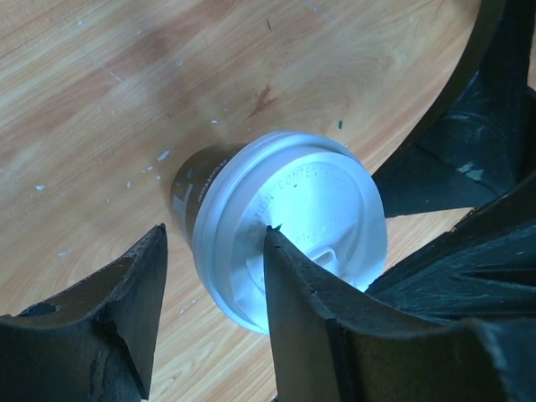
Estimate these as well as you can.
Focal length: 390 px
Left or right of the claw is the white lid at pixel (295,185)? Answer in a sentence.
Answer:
In the photo, the white lid at pixel (295,185) is found to the right of the gripper.
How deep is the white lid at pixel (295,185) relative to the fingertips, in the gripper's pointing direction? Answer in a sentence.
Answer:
The gripper's remaining advance to be level with the white lid at pixel (295,185) is 1.4 centimetres.
